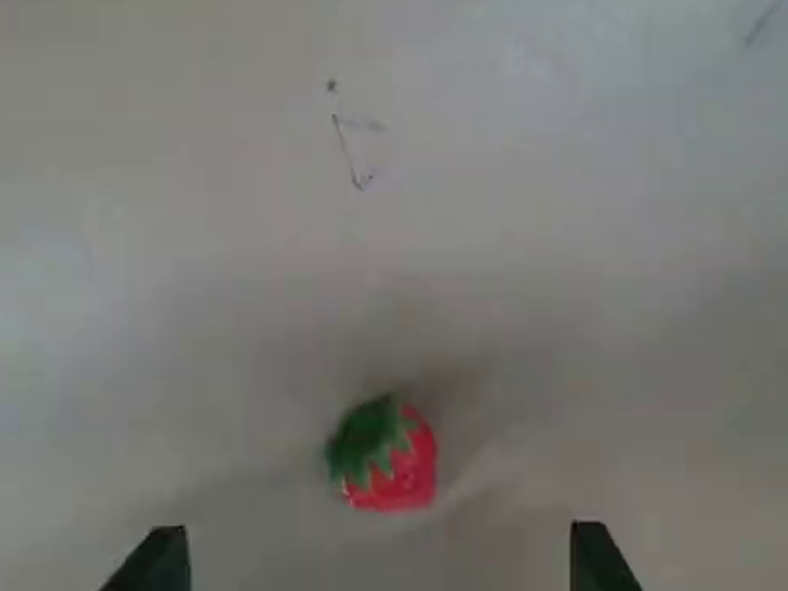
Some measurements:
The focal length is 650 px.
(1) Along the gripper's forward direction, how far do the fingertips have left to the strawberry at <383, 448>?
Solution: 0.025 meters.
